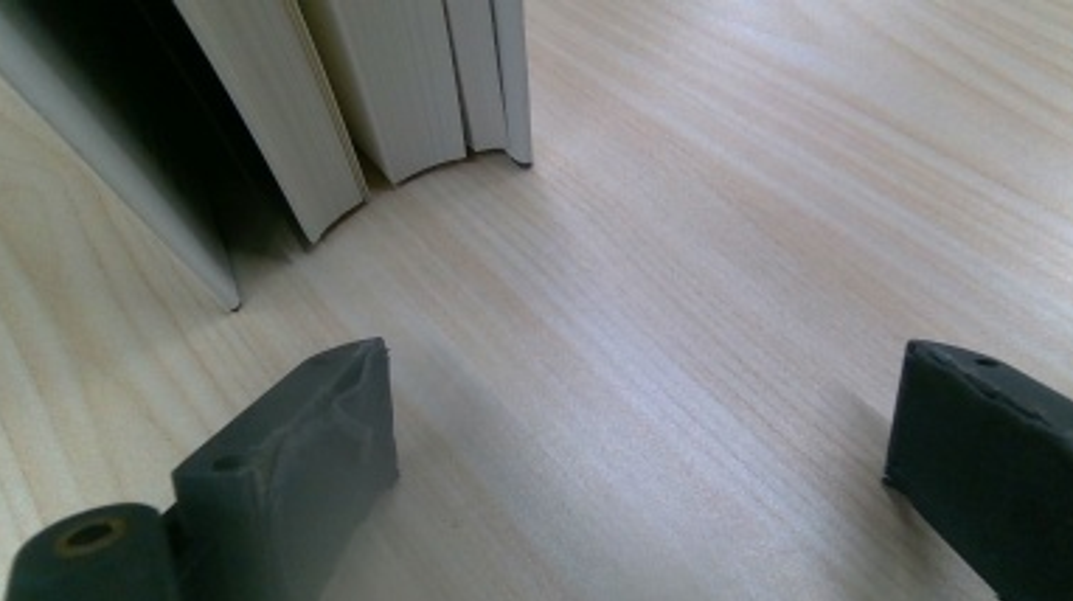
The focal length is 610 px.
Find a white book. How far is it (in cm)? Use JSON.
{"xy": [251, 32], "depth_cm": 8.9}
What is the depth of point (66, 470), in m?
0.103
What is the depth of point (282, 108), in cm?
10.0
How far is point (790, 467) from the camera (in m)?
0.103
